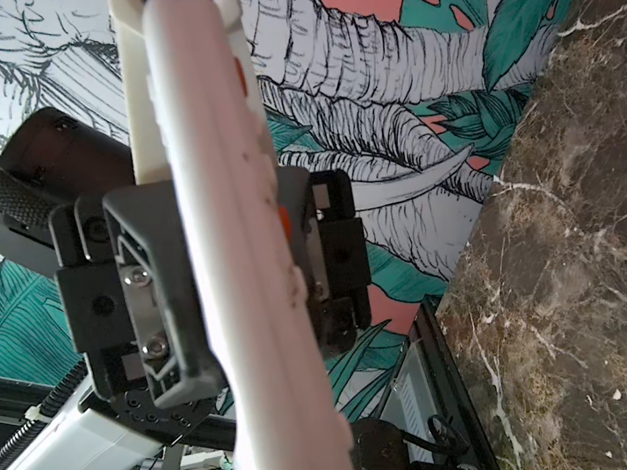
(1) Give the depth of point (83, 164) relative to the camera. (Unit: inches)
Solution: 9.3
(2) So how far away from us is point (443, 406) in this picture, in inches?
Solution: 19.8
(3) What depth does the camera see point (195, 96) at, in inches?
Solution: 3.7
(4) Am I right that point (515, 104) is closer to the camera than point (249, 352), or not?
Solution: no
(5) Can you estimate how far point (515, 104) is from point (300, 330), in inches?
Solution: 22.7
